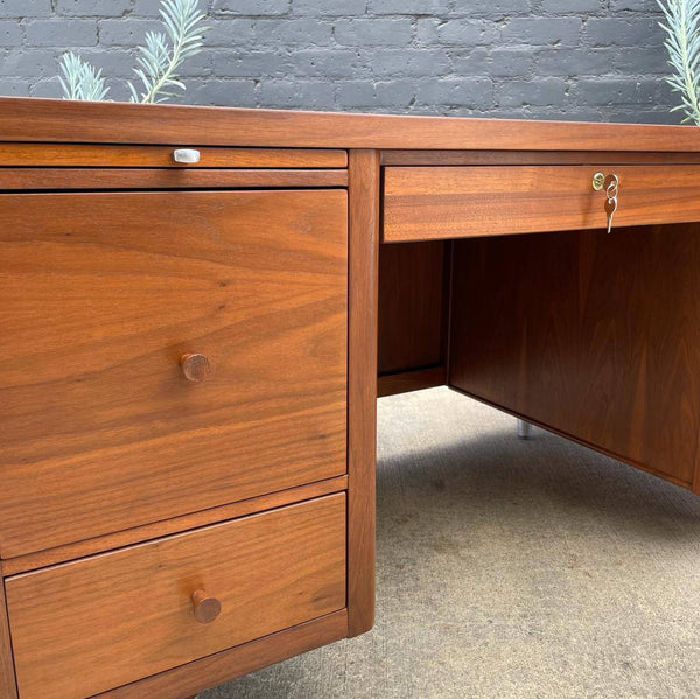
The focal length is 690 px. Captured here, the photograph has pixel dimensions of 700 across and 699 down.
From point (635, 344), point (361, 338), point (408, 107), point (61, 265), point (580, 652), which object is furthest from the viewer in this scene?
point (408, 107)

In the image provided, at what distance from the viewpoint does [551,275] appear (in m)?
1.36

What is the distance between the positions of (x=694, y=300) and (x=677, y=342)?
0.08m

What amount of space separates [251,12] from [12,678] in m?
1.59

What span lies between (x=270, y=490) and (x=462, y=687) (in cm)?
39

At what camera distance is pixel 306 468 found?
2.25 feet

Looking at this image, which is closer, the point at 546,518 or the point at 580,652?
the point at 580,652

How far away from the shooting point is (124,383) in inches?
22.7

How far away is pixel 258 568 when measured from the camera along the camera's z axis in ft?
2.21

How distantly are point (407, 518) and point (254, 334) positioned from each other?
2.41 ft

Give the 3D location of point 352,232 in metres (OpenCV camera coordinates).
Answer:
(0.00, -0.11, 0.66)

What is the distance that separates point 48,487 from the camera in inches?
22.0

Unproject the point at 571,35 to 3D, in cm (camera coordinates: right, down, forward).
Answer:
(61, -87, 191)

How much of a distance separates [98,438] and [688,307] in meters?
0.97

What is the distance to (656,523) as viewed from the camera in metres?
1.24

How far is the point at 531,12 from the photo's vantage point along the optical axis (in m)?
1.89

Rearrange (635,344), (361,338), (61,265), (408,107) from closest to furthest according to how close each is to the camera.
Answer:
1. (61,265)
2. (361,338)
3. (635,344)
4. (408,107)

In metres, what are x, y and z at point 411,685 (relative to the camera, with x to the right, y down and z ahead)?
(0.08, 0.41, 0.85)

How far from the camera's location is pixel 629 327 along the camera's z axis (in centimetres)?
124

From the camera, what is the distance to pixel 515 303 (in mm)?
1444

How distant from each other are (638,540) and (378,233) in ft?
2.65

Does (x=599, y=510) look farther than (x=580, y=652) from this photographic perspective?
Yes

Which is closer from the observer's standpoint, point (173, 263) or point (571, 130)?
point (173, 263)
